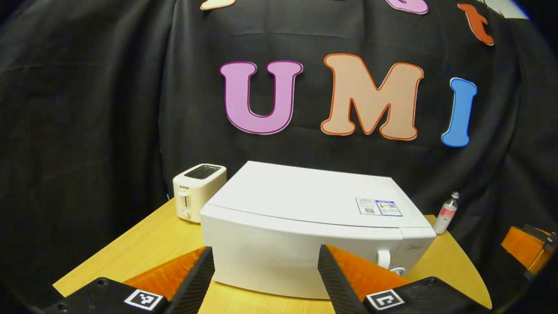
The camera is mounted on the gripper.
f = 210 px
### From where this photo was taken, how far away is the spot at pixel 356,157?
~66.8 cm.

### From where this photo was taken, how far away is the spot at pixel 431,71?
~52.5 cm.

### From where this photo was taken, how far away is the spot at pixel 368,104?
~60.6 cm.

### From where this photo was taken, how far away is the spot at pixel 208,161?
~82.1 cm.

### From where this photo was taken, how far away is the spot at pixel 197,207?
~58.7 cm.

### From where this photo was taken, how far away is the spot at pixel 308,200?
~34.8 cm.

